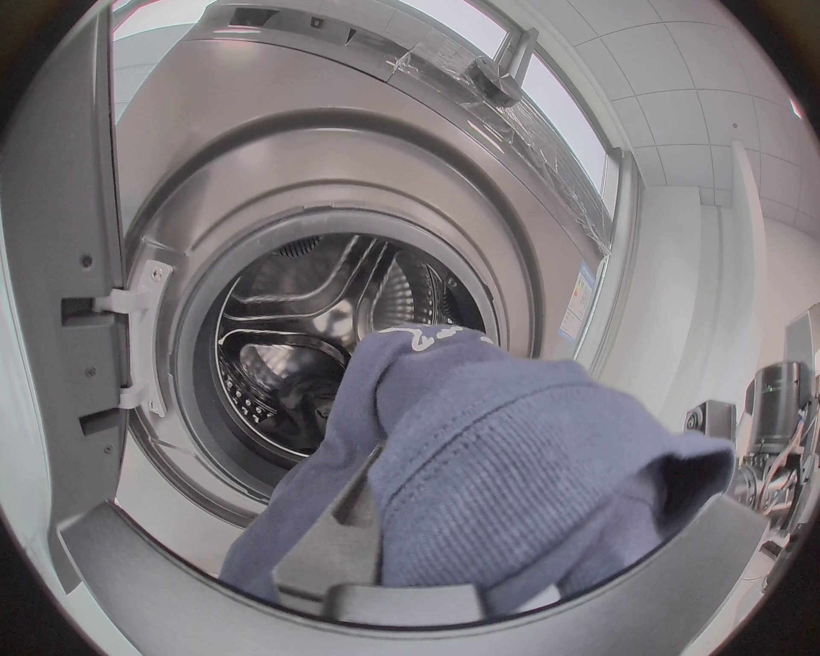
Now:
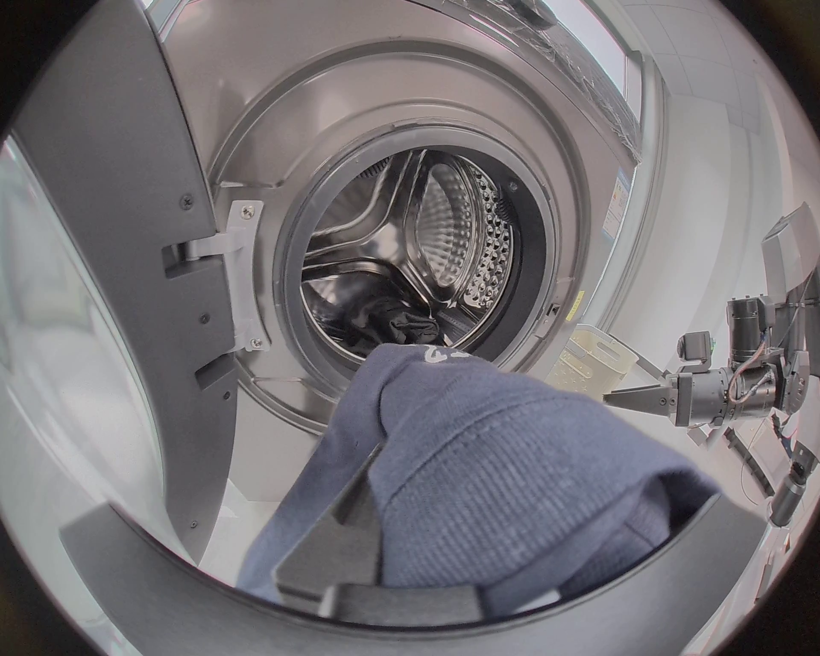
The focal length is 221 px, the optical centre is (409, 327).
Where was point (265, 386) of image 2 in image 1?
[164, 451]
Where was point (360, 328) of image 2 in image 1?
[288, 409]
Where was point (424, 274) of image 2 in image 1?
hidden
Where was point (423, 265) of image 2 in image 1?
hidden
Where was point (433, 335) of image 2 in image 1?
hidden
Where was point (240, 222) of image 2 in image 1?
[149, 283]
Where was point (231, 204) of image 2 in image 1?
[145, 264]
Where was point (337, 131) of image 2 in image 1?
[251, 207]
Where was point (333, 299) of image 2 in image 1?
[280, 369]
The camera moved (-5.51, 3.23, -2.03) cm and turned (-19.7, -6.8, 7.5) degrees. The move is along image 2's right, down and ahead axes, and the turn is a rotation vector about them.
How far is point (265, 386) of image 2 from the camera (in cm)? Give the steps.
Same point in image 1: (164, 451)
Lens distortion: too large to triangulate
Depth by eye ≈ 20.7 cm
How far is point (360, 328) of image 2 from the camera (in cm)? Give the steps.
Same point in image 1: (288, 409)
Lens distortion: too large to triangulate
Depth by eye ≈ 37.0 cm
